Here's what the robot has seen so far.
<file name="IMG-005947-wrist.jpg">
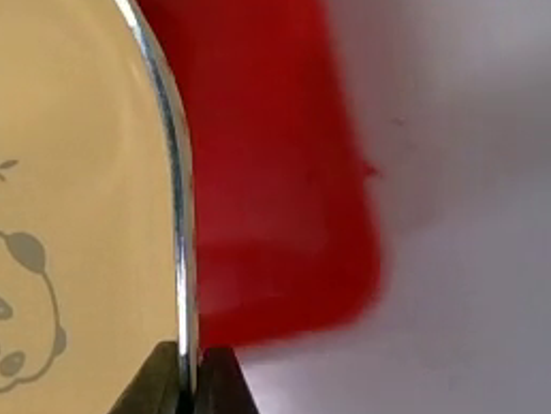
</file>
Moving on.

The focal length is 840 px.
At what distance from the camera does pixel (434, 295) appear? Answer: 0.317 meters
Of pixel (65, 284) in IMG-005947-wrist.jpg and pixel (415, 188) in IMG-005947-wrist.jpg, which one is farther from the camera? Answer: pixel (415, 188) in IMG-005947-wrist.jpg
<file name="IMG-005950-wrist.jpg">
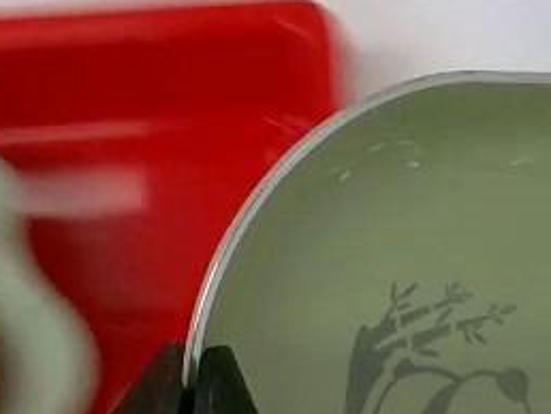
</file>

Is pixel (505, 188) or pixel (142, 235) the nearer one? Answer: pixel (505, 188)
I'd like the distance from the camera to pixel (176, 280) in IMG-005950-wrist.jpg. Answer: 0.350 meters
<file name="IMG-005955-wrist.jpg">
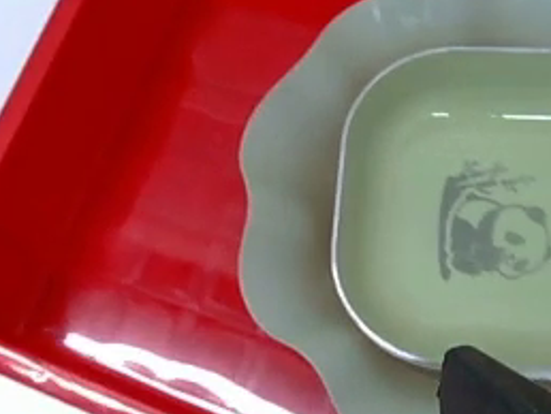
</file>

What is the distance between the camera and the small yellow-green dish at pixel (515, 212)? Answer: 0.378 meters
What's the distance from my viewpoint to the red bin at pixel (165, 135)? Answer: 0.454 meters
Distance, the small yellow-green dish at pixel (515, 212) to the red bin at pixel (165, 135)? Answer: 0.187 meters
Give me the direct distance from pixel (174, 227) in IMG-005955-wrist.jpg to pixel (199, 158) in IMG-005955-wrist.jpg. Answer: 0.040 meters
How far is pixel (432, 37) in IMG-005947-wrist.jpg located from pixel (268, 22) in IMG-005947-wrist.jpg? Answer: 0.069 meters
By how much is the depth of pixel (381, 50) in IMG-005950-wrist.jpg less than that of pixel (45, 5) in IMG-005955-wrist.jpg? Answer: 0.119 meters
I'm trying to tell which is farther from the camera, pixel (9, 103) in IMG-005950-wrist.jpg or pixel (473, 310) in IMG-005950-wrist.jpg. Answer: pixel (9, 103) in IMG-005950-wrist.jpg
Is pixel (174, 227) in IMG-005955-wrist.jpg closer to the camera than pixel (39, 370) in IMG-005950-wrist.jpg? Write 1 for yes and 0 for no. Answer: 0
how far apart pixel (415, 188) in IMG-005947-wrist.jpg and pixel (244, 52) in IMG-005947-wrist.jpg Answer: 0.094 meters
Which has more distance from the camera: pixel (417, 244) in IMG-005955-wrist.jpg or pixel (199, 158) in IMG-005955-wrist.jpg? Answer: pixel (199, 158) in IMG-005955-wrist.jpg
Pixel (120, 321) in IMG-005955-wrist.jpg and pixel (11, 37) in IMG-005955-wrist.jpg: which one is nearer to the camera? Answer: pixel (120, 321) in IMG-005955-wrist.jpg
